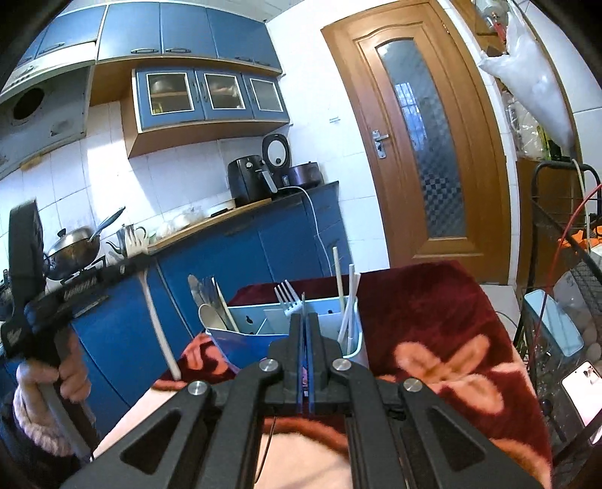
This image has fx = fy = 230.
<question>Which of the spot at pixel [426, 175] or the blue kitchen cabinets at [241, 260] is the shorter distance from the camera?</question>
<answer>The blue kitchen cabinets at [241, 260].</answer>
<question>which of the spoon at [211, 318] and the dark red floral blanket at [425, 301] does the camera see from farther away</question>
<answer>The dark red floral blanket.</answer>
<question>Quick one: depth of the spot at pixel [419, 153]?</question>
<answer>Approx. 1.105 m.</answer>
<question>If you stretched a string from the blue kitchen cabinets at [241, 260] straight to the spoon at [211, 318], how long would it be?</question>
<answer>Approx. 0.678 m.</answer>
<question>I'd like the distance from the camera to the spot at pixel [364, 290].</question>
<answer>Approx. 0.460 m.</answer>
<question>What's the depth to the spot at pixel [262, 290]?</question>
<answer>Approx. 0.601 m.</answer>
